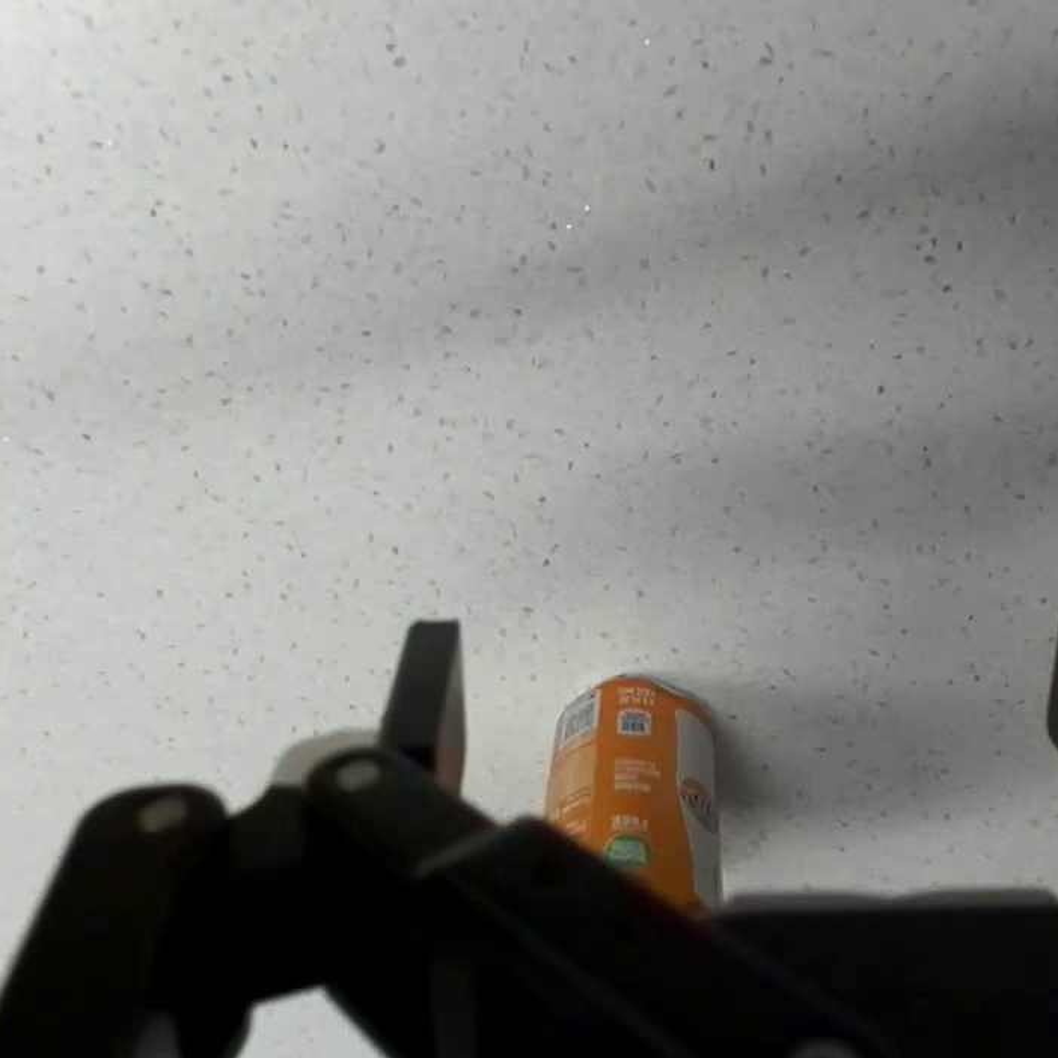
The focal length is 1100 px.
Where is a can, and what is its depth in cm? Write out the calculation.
Position in the image: (633, 763)
Endpoints: (545, 798), (715, 792)
Size in the image = √((715 − 545)² + (798 − 792)²) = 170 px
Actual size ≈ 5.3 cm
Distance = focal length × actual size ÷ size in the image = 1100 × 5.3 ÷ 170 = 34.3 cm
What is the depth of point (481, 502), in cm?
36.1
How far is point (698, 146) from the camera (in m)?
0.304
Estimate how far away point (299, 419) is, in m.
0.352
